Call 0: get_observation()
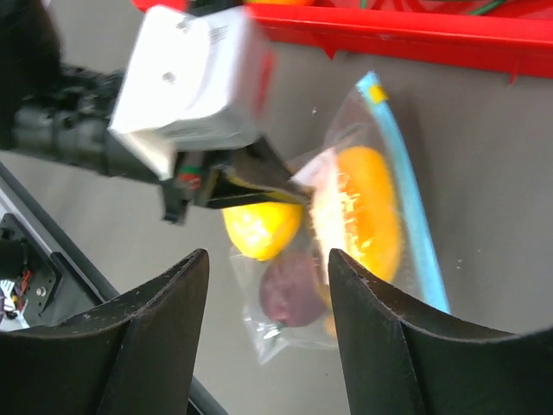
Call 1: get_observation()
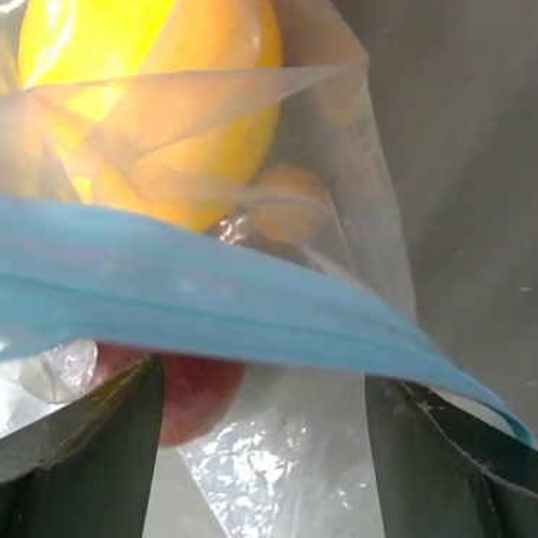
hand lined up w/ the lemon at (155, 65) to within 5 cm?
No.
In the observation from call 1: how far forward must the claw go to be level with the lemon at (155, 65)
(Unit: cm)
5.0
